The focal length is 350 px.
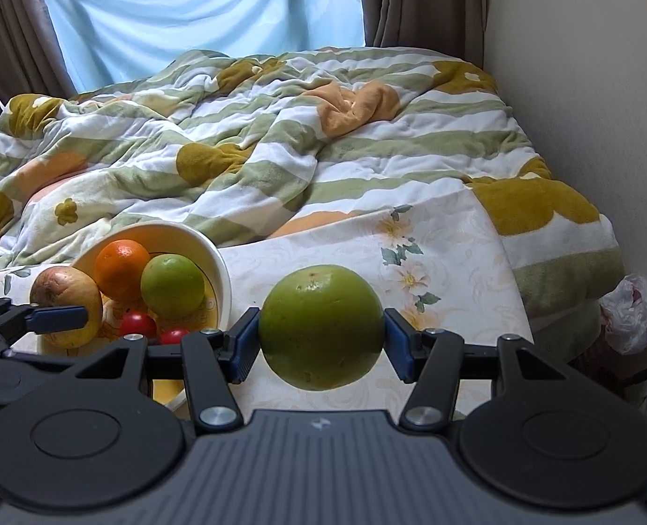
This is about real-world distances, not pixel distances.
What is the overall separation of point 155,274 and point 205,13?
1.298m

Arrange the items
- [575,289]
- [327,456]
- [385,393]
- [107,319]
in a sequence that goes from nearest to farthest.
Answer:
[327,456] → [385,393] → [107,319] → [575,289]

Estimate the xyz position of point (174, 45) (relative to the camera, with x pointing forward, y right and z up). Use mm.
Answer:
(1129, -610, 871)

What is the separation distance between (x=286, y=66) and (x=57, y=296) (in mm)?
889

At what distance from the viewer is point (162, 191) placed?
651 millimetres

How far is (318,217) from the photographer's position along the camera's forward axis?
1.766ft

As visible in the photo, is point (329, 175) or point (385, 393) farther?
point (329, 175)

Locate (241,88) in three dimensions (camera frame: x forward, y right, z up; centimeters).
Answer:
(88.6, -23.2, 49.1)

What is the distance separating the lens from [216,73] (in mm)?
934

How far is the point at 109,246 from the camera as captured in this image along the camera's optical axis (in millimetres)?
270

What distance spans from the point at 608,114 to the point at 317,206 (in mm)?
654

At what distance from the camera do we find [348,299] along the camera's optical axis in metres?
0.118

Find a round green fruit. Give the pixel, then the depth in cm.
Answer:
[321, 326], 11.5 cm

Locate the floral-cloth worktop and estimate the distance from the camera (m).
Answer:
(445, 273), 0.280 m

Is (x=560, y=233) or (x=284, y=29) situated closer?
(x=560, y=233)

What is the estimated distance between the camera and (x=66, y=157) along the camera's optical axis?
69.4 cm

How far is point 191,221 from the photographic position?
0.532 metres

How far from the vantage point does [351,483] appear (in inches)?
1.75

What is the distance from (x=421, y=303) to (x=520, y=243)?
0.240 meters
